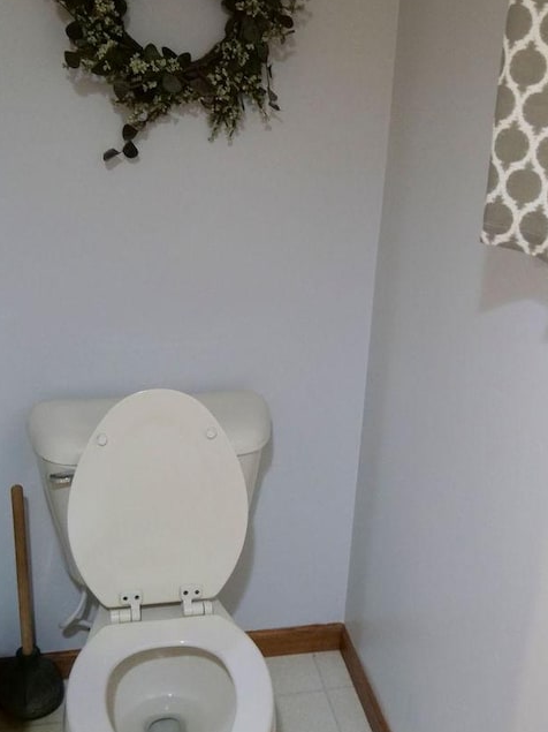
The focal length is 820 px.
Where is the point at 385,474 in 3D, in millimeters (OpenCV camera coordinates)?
(251, 243, 1868)

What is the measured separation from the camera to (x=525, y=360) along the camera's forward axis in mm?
1246

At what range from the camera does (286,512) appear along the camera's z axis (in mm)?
2062

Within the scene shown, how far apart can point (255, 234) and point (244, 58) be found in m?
0.38

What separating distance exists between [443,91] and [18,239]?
2.92 feet

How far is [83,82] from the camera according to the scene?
5.23ft

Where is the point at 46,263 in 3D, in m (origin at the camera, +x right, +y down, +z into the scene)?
(-0.47, -0.21, 1.71)

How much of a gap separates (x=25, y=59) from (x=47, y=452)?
77cm

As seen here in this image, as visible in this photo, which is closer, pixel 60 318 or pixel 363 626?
pixel 60 318

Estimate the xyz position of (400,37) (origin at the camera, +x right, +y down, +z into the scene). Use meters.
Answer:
(0.26, -0.68, 1.68)

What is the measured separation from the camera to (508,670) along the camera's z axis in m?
1.33

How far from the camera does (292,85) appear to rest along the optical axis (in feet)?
5.53

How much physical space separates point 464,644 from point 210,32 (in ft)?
4.13

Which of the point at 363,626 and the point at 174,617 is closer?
the point at 174,617

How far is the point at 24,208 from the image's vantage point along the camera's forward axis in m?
1.65

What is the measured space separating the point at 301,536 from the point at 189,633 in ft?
1.68

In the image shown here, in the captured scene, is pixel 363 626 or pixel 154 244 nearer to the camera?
pixel 154 244

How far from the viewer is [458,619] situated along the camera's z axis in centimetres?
152

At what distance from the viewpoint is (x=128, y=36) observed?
1530mm

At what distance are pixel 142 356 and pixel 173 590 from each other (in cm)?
50

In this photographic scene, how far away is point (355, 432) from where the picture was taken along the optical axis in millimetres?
2026
